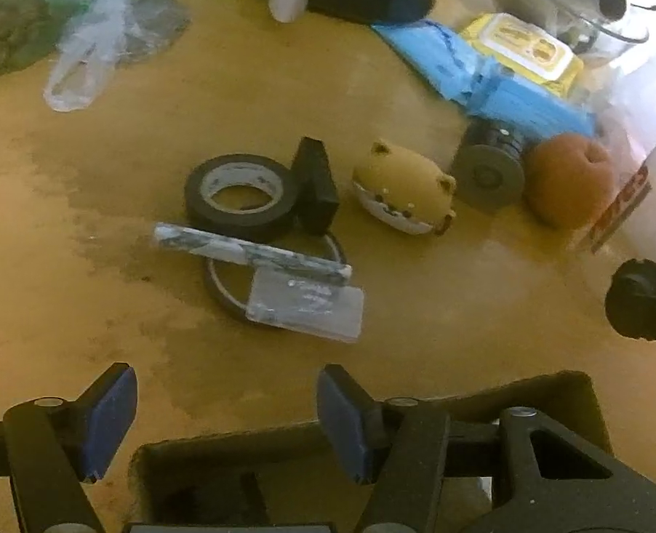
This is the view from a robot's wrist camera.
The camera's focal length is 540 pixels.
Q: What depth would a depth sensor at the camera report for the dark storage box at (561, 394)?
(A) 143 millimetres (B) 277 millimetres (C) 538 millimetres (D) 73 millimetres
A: B
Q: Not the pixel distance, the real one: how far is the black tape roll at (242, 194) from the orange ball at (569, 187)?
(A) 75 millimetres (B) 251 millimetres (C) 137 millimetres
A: B
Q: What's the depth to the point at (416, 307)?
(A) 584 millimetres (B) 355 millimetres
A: B
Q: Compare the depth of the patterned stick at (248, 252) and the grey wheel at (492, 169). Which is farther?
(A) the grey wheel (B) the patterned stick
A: A
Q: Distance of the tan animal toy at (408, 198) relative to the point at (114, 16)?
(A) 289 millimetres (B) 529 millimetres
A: A
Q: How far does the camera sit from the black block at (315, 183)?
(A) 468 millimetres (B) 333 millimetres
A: B
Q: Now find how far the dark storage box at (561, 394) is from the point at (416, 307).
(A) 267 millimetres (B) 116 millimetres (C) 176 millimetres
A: B
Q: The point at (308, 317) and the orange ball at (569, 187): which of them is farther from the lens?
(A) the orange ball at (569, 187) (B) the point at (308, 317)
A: A
